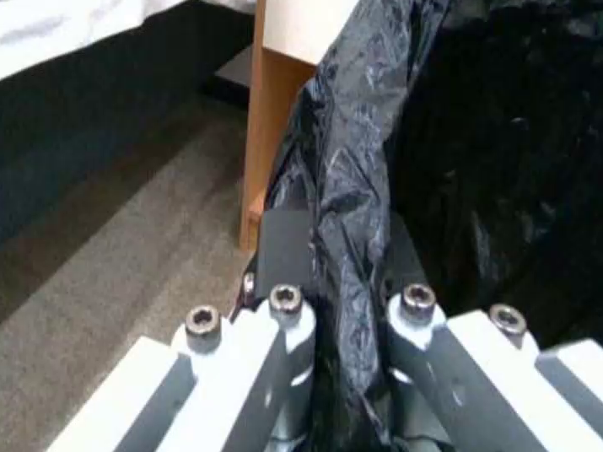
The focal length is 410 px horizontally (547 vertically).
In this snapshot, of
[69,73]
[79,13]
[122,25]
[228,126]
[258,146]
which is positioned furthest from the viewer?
[228,126]

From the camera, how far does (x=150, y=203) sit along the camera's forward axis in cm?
76.1

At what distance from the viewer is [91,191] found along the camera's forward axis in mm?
753

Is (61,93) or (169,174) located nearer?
(61,93)

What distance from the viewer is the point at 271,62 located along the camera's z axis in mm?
573

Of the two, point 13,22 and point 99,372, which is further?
point 99,372

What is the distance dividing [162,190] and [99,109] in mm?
365

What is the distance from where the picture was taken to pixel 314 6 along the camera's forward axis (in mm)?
487

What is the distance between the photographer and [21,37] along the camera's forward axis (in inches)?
9.91

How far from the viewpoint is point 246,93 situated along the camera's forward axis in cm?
103.9

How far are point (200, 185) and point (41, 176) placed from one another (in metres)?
0.44

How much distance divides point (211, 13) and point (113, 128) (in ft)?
0.72

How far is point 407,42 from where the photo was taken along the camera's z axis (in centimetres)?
11.8

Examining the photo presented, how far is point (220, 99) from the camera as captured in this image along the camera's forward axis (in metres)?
1.06

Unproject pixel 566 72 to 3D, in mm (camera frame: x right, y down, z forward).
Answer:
(106, -47, 167)

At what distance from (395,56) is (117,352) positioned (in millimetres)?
542

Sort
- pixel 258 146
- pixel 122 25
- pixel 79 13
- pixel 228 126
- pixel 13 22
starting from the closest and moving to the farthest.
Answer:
pixel 13 22 < pixel 79 13 < pixel 122 25 < pixel 258 146 < pixel 228 126

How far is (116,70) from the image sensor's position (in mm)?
439

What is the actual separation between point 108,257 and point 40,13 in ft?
1.47

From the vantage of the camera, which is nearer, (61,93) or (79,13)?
(79,13)

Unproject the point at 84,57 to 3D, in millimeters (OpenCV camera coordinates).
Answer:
(-212, -123, 389)

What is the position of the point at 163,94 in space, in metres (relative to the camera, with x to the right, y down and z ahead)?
(-0.184, -0.132, 0.538)

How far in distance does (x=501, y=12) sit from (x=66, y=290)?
2.088ft
